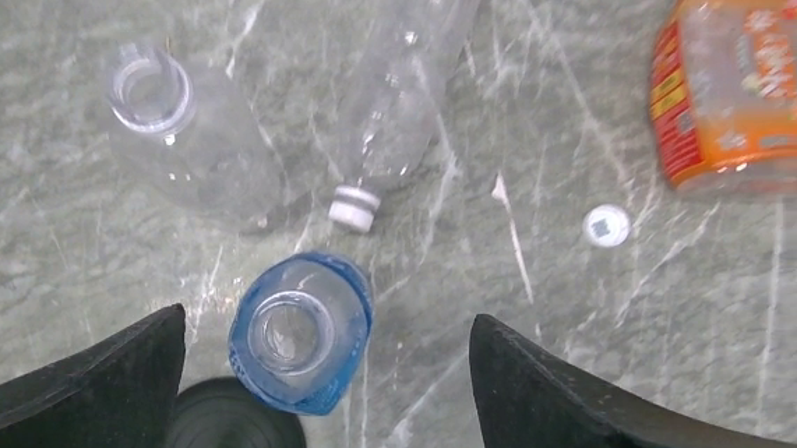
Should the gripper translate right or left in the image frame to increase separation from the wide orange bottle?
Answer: Left.
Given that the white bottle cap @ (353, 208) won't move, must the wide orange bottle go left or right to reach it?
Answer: Left.
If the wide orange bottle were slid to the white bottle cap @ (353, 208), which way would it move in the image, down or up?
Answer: Down.
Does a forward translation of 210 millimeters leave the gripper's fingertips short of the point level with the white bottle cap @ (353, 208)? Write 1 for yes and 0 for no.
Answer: 0
